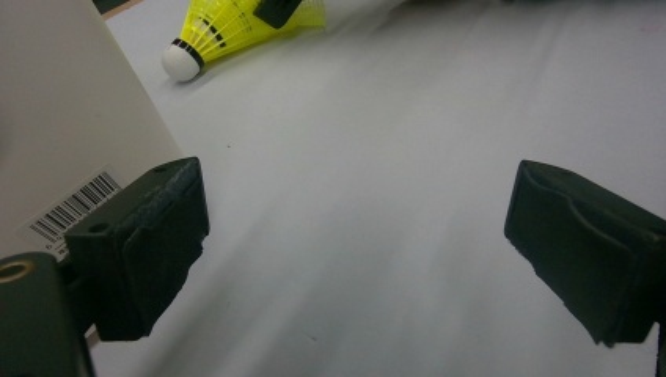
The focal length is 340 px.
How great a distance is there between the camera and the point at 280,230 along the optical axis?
15.7cm

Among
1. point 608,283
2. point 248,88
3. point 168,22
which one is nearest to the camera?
point 608,283

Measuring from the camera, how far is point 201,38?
0.254 meters

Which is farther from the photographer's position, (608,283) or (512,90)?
(512,90)

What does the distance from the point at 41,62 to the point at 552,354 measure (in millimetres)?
171

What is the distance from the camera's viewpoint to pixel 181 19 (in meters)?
0.348

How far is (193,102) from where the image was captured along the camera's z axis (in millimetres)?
240

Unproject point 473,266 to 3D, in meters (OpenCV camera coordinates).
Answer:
(0.055, 0.030, 0.132)

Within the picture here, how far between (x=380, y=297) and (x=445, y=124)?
0.106 meters

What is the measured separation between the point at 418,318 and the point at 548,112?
0.136 metres

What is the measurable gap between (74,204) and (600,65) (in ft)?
0.882

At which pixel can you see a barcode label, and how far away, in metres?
(73, 208), 0.098 metres

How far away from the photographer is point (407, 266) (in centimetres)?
13.6

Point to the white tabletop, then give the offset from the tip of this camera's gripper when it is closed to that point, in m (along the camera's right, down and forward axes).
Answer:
(377, 204), offset (0.011, 0.006, 0.047)

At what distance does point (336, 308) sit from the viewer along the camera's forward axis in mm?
129

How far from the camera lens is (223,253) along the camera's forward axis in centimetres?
15.3

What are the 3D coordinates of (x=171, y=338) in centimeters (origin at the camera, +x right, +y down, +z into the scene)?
(-6.2, 5.8, 13.0)

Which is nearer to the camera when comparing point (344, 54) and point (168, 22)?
point (344, 54)

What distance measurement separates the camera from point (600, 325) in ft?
0.222
